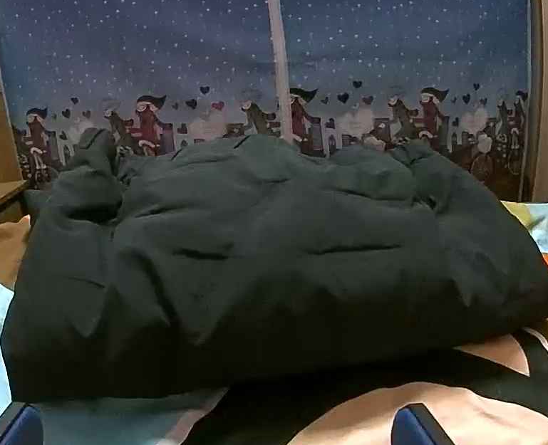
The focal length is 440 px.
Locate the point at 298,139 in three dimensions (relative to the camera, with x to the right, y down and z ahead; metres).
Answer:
(0.063, -0.209, 1.090)

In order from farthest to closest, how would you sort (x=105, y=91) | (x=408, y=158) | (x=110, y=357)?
1. (x=105, y=91)
2. (x=408, y=158)
3. (x=110, y=357)

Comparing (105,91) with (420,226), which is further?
(105,91)

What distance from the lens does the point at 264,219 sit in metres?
0.345

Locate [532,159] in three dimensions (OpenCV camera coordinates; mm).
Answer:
(831, -226, 1225)

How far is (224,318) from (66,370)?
0.400ft

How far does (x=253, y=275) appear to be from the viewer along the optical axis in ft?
1.022

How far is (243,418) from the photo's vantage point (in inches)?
12.21

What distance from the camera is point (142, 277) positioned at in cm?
31.0

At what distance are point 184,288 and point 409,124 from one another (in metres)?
0.947

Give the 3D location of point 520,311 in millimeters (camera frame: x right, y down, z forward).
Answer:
(239, 76, 367)

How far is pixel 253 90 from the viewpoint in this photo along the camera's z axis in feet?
3.407

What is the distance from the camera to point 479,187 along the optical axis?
47.1cm

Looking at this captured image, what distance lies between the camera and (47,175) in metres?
1.126

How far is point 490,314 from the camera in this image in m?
0.356

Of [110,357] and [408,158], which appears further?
[408,158]

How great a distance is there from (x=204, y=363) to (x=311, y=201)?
15.5 centimetres

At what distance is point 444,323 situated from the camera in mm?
346

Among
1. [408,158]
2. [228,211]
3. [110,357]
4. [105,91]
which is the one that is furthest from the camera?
[105,91]

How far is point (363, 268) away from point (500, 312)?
150mm

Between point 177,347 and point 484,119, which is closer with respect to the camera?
point 177,347

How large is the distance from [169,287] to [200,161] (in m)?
0.149

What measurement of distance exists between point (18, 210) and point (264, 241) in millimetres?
1068
